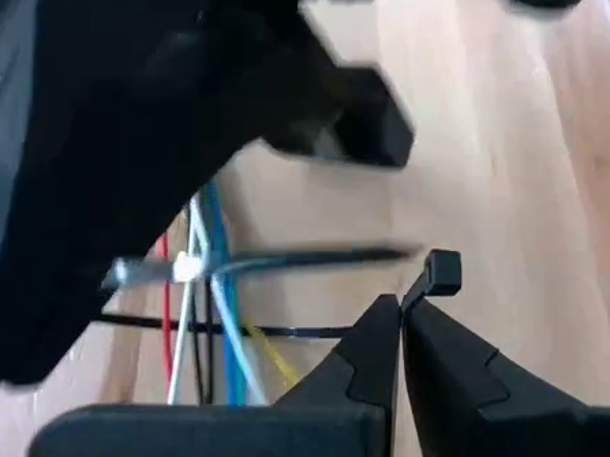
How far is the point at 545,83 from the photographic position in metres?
0.214

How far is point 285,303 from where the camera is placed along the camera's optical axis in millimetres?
165

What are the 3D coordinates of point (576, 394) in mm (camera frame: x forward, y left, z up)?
(157, -104, -64)

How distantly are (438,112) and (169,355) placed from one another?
154 millimetres

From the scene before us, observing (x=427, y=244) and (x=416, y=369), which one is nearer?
(x=416, y=369)

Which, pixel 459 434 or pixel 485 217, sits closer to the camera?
pixel 459 434

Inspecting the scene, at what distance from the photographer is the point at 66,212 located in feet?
0.242

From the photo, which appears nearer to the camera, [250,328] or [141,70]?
[141,70]

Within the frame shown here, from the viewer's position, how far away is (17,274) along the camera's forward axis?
7.2cm

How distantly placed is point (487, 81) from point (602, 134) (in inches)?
2.49

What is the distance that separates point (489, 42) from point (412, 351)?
19.7 cm

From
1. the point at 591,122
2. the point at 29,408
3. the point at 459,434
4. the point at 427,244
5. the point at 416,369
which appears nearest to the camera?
the point at 459,434

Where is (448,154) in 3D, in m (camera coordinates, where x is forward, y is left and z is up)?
(0.194, -0.065, 0.033)

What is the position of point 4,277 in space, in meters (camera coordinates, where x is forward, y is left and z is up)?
(0.071, 0.044, -0.007)

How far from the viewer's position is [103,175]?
76mm

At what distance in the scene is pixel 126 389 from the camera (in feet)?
0.497

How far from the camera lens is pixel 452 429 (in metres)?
0.064

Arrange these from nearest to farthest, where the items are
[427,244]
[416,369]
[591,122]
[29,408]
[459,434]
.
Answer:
1. [459,434]
2. [416,369]
3. [29,408]
4. [427,244]
5. [591,122]

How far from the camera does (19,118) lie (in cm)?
6.5

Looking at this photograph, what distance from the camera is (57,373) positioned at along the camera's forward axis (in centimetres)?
15.2

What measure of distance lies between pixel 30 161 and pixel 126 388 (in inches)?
4.21

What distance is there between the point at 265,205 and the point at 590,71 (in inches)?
7.37

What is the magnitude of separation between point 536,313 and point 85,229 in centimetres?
16.2
